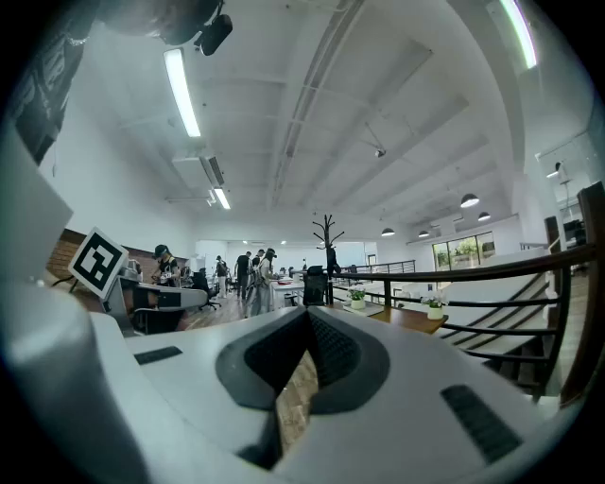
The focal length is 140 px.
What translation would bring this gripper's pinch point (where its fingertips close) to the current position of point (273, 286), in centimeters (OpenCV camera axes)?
(-64.3, 90.8, 261.2)

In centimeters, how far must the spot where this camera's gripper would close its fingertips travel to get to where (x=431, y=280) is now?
123.1

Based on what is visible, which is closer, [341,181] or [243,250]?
[341,181]

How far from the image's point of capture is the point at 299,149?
280.6 centimetres

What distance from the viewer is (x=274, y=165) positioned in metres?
2.988

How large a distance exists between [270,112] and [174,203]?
3860mm

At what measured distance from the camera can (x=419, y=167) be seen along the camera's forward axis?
3.121 m

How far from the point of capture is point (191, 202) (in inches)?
155.08

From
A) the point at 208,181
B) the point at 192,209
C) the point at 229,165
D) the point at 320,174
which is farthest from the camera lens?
the point at 192,209

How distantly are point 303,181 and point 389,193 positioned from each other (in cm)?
301.3

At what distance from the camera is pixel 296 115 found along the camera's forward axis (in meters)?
1.807

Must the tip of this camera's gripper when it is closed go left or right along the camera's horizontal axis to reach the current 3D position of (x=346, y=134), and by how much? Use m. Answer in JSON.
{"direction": "right", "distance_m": 0.767}

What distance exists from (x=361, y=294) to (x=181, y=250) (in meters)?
5.212

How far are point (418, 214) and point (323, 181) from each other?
14.914 feet

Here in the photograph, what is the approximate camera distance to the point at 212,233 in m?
4.707

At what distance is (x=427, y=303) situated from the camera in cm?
70.3

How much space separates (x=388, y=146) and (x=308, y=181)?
229.6cm

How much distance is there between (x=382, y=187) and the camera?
4248 millimetres

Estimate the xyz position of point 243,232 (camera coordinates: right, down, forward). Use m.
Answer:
(-2.290, -0.236, 4.945)

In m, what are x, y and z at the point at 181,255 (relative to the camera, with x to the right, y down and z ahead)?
(-4.040, 0.558, 3.769)

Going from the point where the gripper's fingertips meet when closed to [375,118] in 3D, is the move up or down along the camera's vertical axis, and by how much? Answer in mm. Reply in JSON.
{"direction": "up", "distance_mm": 2223}

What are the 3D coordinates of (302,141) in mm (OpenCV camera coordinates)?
(-70, -1969, 2570)

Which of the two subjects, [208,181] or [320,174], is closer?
[208,181]

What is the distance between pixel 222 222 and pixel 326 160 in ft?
13.500

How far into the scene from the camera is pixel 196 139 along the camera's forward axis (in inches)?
70.49

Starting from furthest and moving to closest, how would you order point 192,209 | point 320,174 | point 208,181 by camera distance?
point 192,209 > point 320,174 > point 208,181

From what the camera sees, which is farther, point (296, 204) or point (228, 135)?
point (296, 204)
